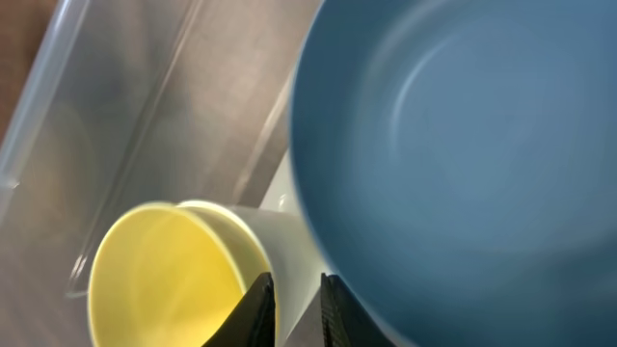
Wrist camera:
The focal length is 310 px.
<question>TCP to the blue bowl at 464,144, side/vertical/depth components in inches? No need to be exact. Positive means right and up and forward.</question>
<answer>[3, 1, 4]</answer>
